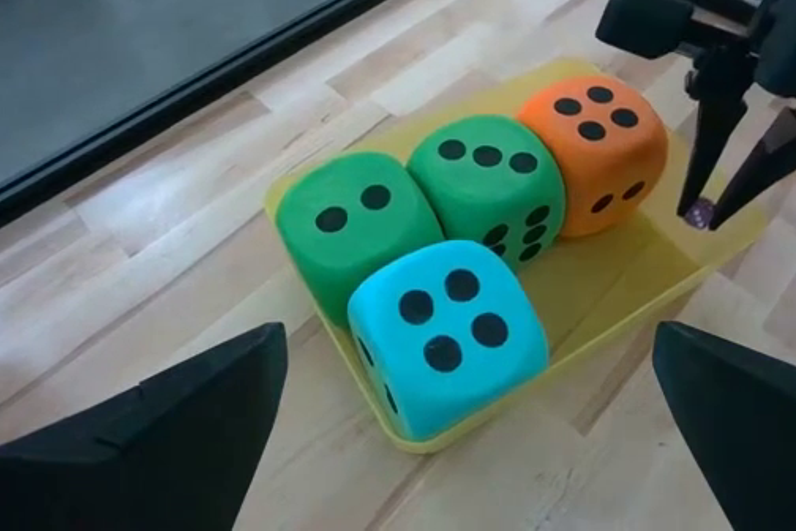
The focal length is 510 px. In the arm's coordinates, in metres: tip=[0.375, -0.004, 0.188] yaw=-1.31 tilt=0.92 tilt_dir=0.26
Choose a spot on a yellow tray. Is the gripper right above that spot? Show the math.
Yellow tray: pixel (660, 302)
Where the gripper would land: (450, 485)
Gap right in the picture: about 0.139 m
Gap up in the picture: about 0.107 m
Picture right, in the arm's axes = (cos(yaw), sin(yaw)) = (cos(-1.31), sin(-1.31)) = (0.258, -0.966)
Picture up, in the arm's axes = (-sin(yaw), cos(yaw)) = (0.966, 0.258)
Move = gap right * picture right + gap up * picture up = 0.139 * (0.258, -0.966) + 0.107 * (0.966, 0.258) = (0.139, -0.107) m
Goal = tip + move = (0.375, -0.004) + (0.139, -0.107) = (0.514, -0.111) m
Distance to move = sqrt(0.139^2 + (-0.107)^2) = 0.175 m
Lined up (within 0.02 m)? 0.175 >= 0.02, so no
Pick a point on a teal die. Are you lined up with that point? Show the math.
Teal die: pixel (444, 326)
Where the gripper would land: (450, 485)
Gap right in the picture: about -0.004 m
Gap up in the picture: about 0.055 m
Picture right, in the arm's axes = (cos(yaw), sin(yaw)) = (cos(-1.31), sin(-1.31)) = (0.258, -0.966)
Picture up, in the arm's axes = (-sin(yaw), cos(yaw)) = (0.966, 0.258)
Move = gap right * picture right + gap up * picture up = -0.004 * (0.258, -0.966) + 0.055 * (0.966, 0.258) = (0.052, 0.018) m
Goal = tip + move = (0.375, -0.004) + (0.052, 0.018) = (0.427, 0.014) m
Distance to move = sqrt(0.052^2 + 0.018^2) = 0.055 m
Lined up (within 0.02 m)? 0.055 >= 0.02, so no
